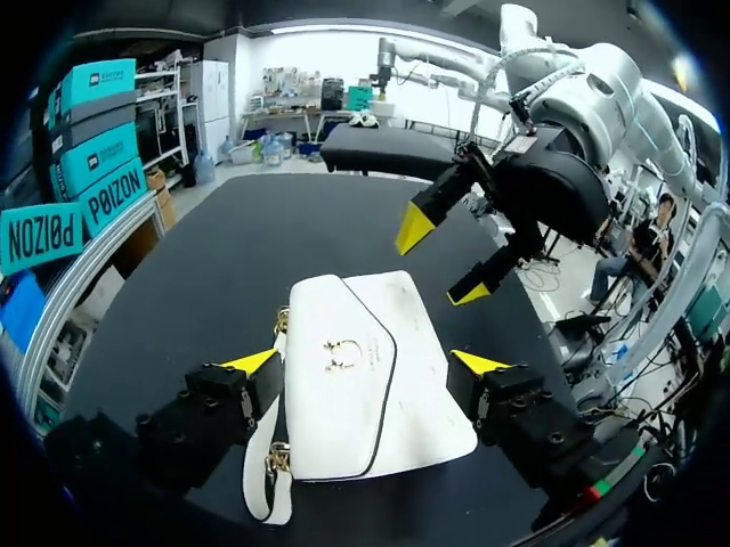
How far is the bag at 361,386 from me, looking through this camera?
around 6.3 in
Can you tell how far the gold clasp at 341,353 is from the camera?
around 7.2 in
Tell me how far it is between the bag at 361,386 and the gold clasp at 341,353.
around 1.3 in
Please report the distance between the lens and point 259,115.
around 154.1 in
the depth at point 188,231?
around 15.5 in
Give me the depth of point 422,462.
around 4.6 in
From this vantage point, how far off is point 358,354?
around 7.1 in
